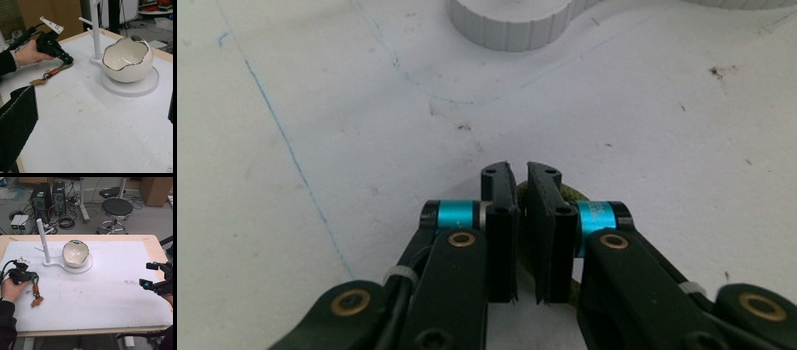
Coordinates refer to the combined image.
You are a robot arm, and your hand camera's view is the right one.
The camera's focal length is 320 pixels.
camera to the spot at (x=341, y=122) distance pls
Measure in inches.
5.0 inches
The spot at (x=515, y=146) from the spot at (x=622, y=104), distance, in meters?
0.050 meters
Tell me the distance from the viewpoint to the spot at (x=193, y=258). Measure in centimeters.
10.5 centimeters
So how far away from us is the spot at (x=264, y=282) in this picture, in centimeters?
10.3 centimeters
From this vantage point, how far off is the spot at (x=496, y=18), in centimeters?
13.3 centimeters
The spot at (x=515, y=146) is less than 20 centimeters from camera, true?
yes
